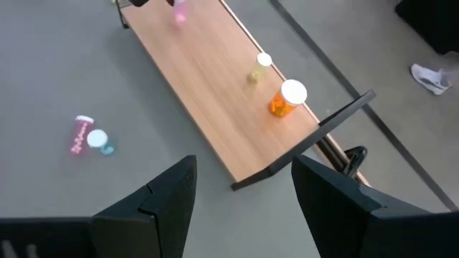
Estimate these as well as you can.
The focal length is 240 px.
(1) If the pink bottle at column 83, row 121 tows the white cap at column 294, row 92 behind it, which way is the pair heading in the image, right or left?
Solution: left
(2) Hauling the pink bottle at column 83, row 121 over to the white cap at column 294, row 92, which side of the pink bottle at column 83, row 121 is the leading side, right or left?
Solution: right
